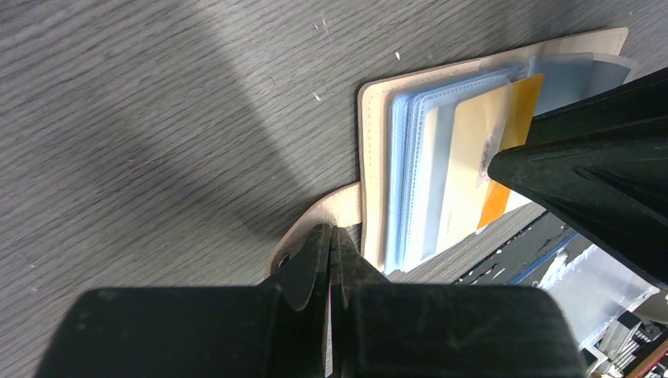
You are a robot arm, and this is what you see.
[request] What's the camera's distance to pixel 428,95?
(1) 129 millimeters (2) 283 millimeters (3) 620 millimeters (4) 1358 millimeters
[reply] 1
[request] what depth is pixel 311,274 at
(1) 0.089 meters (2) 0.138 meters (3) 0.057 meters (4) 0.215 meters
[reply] 1
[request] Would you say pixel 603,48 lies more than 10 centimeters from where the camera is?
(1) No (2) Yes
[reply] 2
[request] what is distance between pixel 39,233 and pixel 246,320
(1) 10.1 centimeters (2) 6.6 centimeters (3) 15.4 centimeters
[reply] 1
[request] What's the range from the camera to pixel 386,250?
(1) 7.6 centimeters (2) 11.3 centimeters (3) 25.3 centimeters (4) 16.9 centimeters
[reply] 4
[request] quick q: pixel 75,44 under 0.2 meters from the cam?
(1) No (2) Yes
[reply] 2
